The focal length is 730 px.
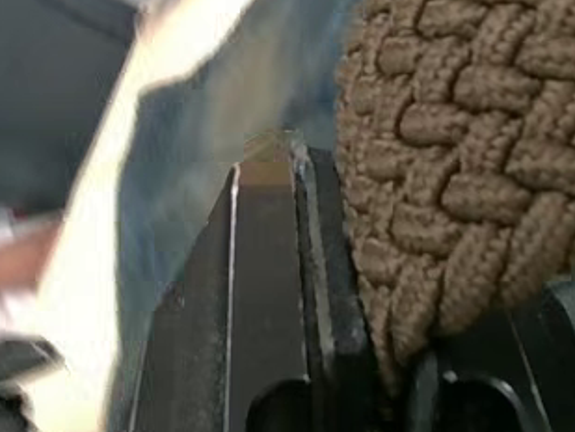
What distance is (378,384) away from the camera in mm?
64

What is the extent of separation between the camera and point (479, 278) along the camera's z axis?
2.33 inches

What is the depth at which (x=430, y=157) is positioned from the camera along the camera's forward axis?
6.1 cm

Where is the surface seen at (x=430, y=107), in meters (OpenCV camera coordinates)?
(0.012, -0.009, 0.062)

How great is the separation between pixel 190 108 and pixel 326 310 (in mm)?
445

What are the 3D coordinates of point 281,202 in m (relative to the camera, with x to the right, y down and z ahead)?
(-0.001, -0.001, 0.072)

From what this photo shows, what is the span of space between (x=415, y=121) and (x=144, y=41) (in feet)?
2.51

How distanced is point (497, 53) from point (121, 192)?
0.46 m

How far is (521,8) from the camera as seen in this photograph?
0.06 m

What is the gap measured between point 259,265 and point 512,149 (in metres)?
0.02

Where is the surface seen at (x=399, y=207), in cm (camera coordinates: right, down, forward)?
(1.0, -0.1, 6.2)

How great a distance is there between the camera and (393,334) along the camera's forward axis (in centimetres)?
6.2

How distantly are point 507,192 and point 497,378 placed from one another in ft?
0.05

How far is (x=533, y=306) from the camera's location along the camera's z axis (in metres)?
0.07

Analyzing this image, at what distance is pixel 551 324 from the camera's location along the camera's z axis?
65 millimetres

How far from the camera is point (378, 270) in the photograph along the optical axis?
0.206 feet

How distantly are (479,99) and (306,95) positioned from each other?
301mm

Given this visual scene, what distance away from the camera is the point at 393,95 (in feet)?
0.21
